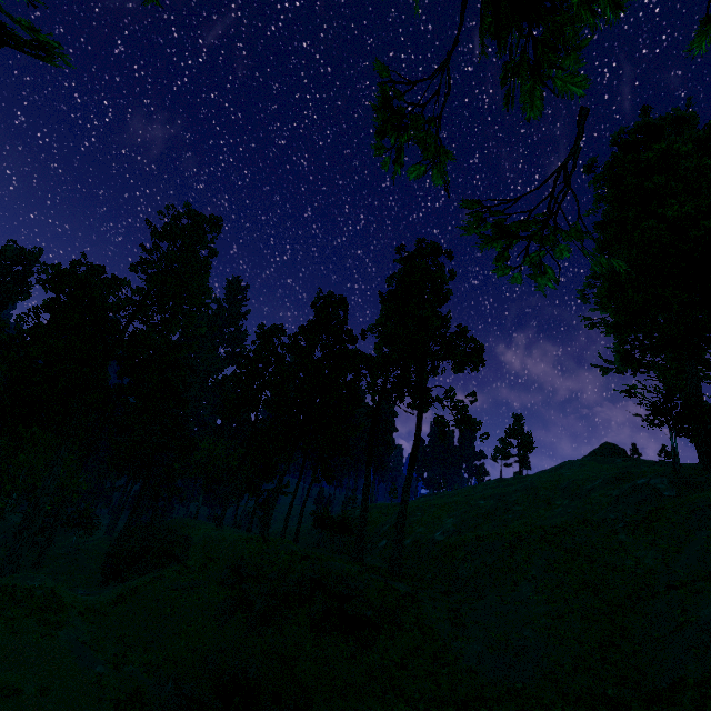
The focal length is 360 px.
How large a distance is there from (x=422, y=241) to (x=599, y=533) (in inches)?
1305

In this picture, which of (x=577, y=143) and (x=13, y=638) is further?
(x=13, y=638)

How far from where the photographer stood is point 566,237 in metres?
2.63

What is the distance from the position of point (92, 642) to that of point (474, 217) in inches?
1326

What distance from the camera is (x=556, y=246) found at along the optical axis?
275 centimetres

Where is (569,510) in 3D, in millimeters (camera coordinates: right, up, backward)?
(20923, -15162, -34781)

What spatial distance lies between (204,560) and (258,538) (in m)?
4.75

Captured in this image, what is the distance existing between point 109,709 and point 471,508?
37.3 m

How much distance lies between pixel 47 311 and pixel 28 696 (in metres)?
47.9

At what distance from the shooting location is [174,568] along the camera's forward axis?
31.7m

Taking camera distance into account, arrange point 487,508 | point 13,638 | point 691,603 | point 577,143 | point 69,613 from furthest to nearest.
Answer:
point 487,508 → point 69,613 → point 13,638 → point 691,603 → point 577,143

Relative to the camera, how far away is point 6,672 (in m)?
18.6

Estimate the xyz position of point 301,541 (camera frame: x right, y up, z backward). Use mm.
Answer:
(-7881, -27219, -52000)

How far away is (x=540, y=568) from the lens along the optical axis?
25422mm

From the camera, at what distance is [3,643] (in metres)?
20.4

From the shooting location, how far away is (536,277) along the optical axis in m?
2.46

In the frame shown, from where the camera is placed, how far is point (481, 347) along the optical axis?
126 ft

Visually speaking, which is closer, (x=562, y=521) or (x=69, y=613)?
(x=69, y=613)

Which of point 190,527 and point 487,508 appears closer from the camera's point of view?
point 487,508

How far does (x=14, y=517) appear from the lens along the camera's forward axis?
7550cm

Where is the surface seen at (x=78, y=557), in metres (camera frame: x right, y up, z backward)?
(-41.45, -30.15, -53.16)

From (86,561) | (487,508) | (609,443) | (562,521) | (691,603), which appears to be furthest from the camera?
(609,443)

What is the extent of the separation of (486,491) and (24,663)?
160 feet
